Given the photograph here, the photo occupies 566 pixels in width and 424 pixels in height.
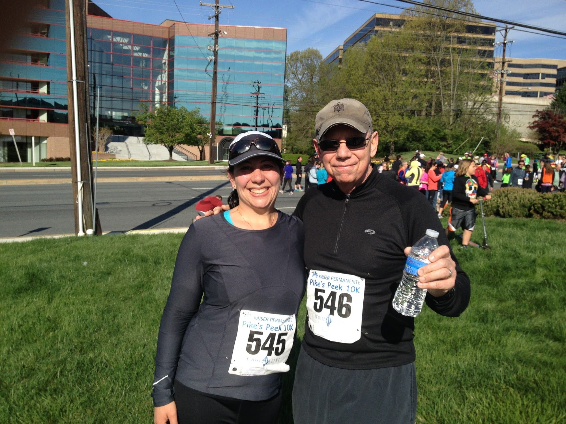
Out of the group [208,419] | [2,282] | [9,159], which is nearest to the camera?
[208,419]

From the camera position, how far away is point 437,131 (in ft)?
167

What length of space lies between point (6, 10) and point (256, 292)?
1.94 meters

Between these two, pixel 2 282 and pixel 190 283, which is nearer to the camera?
pixel 190 283

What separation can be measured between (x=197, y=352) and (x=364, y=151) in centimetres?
140

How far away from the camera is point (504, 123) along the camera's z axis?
56000 millimetres

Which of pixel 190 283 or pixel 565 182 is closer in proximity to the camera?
pixel 190 283

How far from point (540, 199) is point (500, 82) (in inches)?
1439

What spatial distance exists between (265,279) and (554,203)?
11.7 metres

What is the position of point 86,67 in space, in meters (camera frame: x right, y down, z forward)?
(-3.81, -2.81, 8.80)

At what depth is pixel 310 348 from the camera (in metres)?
2.51

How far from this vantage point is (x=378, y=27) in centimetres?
6931

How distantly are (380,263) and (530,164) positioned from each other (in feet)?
127

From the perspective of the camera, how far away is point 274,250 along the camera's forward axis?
2373 mm

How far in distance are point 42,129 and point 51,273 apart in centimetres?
4902

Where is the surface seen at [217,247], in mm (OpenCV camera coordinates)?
(-334, 182, 2309)

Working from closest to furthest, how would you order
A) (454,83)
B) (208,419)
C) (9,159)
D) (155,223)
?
(208,419) → (9,159) → (155,223) → (454,83)

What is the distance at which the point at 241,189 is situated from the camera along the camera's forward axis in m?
2.48

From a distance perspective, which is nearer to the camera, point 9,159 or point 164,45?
point 9,159

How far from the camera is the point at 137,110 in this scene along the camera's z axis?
215 feet

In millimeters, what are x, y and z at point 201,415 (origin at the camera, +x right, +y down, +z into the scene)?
(-413, 1030, 2285)

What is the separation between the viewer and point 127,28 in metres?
63.0

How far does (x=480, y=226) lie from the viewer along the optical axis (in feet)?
35.3
